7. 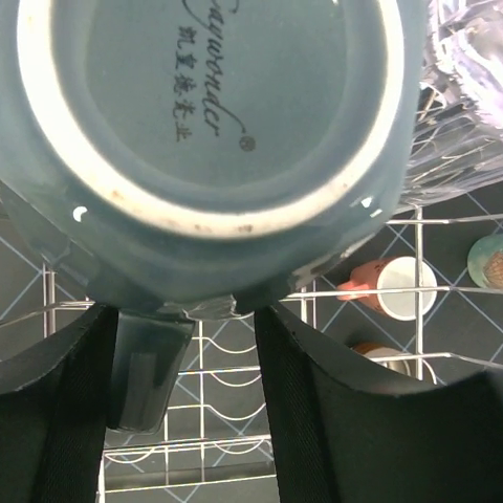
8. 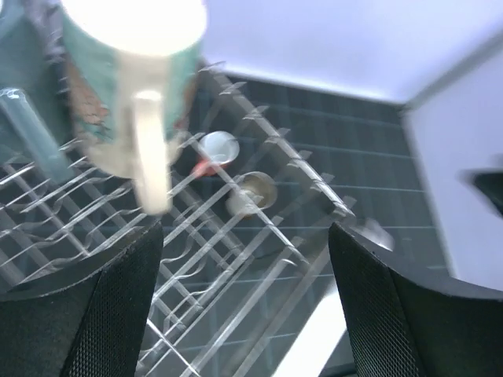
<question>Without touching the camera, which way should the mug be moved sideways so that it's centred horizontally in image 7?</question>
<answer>left</answer>
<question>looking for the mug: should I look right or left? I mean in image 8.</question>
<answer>left</answer>
